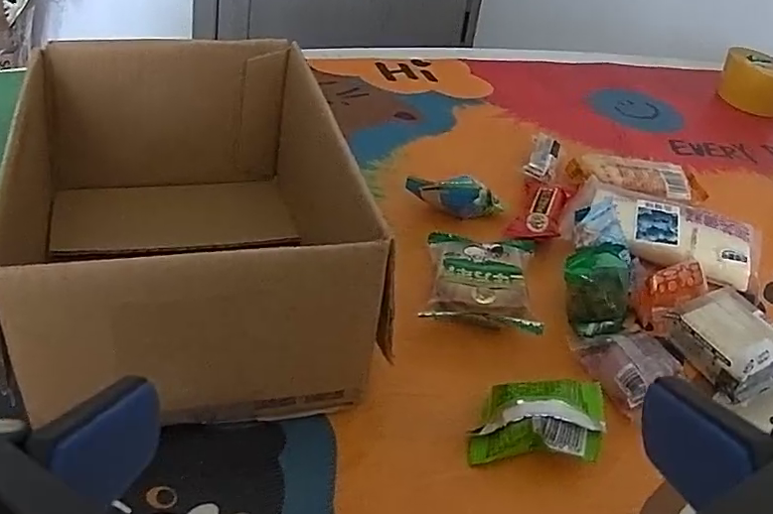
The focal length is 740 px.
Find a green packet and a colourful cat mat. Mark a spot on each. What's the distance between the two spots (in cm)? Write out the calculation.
Green packet: pixel (537, 423), depth ≈ 30.4 cm
Colourful cat mat: pixel (412, 438), depth ≈ 31.8 cm
Offset in the image plane ≈ 5.4 cm
Depth offset = 31.8 − 30.4 = 1.4 cm
Distance = √(offset in the image plane² + depth offset²) = √(5.4² + 1.4²) = 5.6 cm
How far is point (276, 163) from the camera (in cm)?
45.2
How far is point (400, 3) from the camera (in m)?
2.15
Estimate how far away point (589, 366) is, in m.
0.36
